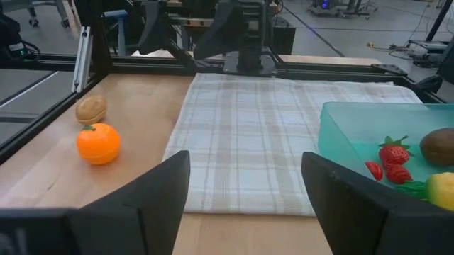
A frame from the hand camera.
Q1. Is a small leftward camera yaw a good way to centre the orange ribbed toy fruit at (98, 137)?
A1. Yes.

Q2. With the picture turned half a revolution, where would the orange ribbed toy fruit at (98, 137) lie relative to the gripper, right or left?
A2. Right.

